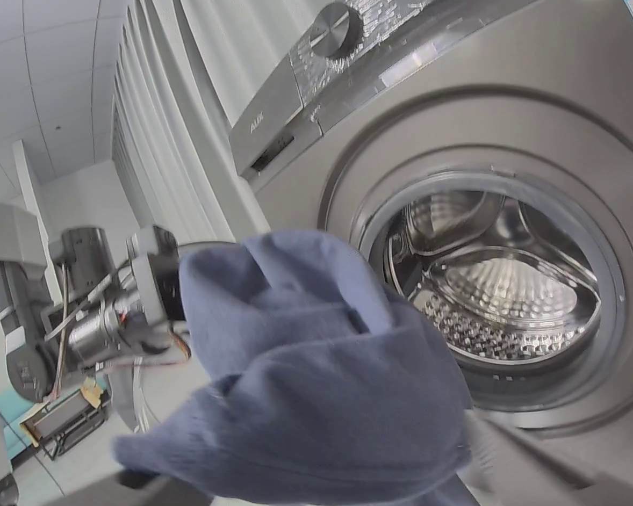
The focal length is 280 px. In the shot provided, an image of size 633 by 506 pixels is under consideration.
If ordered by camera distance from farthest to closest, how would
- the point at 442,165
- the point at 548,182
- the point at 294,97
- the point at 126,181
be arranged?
the point at 126,181, the point at 294,97, the point at 442,165, the point at 548,182

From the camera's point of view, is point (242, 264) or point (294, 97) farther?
point (294, 97)

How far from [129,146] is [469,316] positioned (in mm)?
2971

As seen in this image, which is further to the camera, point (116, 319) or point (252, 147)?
point (252, 147)

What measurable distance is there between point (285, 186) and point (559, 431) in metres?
0.518

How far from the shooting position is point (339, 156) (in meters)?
0.318

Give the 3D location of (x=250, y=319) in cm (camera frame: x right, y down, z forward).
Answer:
(-3.3, 3.3, 13.7)

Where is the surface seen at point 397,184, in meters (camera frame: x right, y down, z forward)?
(0.087, -0.075, 0.291)

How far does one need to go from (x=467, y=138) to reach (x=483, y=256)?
405 millimetres

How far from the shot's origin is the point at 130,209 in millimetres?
3218

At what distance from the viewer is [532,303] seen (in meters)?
0.472

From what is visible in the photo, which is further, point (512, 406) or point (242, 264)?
point (512, 406)

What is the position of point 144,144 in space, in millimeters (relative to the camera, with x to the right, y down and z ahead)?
(-1350, -845, 1954)

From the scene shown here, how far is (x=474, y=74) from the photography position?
18.1cm

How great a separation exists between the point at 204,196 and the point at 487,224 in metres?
1.401

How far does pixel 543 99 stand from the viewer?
15.5cm

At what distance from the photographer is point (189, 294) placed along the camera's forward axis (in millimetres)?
155

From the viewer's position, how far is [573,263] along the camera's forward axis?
1.299ft

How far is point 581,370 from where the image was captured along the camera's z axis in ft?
0.662

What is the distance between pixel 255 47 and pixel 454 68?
113.2cm

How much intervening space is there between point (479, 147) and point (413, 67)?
92 mm

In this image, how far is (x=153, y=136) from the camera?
173.5 centimetres

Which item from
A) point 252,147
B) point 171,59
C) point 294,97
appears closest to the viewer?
point 294,97
